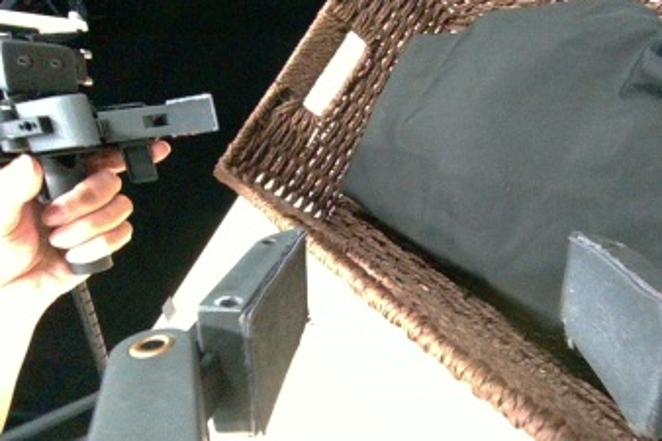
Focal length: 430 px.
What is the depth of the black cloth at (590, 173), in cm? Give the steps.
Physical size ≈ 15.6 cm
Endpoints: (528, 312), (659, 20)
Size in pixels = √((659 − 528)² + (312 − 20)²) = 320 px
Distance from the camera = focal length × physical size / size in pixels = 430 × 15.6 / 320 = 21.0 cm
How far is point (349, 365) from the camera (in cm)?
32.2
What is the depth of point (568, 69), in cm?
23.1
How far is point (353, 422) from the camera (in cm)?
29.5
